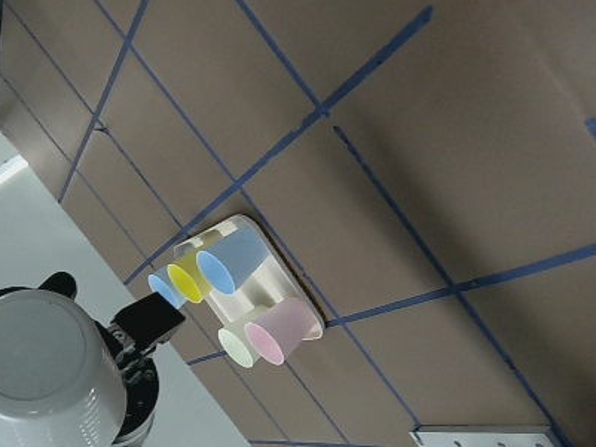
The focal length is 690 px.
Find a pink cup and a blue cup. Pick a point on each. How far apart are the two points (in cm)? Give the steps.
Pink cup: pixel (281, 327), depth ≈ 97.8 cm
Blue cup: pixel (226, 263), depth ≈ 94.6 cm
Gap in the image plane ≈ 11.8 cm
Depth gap = 97.8 − 94.6 = 3.2 cm
Straight-line distance = √(gap in the image plane² + depth gap²) = √(11.8² + 3.2²) = 12.2 cm
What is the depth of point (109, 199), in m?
1.346
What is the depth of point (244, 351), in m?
1.084
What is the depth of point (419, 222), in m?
0.719
